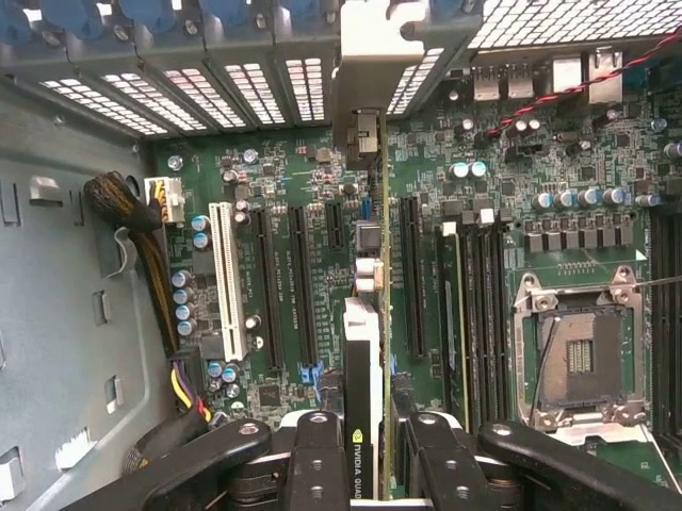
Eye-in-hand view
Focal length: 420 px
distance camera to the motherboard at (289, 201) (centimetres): 23.5
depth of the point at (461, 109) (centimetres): 23.1
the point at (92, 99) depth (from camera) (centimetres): 15.6
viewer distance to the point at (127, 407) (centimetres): 19.5
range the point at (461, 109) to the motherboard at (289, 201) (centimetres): 10.8
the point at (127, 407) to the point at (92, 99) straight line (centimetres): 13.5
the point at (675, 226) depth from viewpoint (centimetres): 23.7
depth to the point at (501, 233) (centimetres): 23.1
